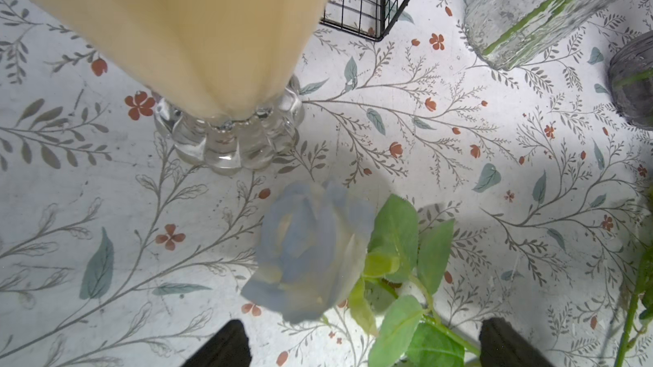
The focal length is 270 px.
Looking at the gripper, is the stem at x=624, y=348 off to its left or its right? Right
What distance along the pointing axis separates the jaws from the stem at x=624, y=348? 92 mm
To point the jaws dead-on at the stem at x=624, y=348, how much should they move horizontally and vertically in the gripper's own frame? Right: 237 mm; down: 152 mm
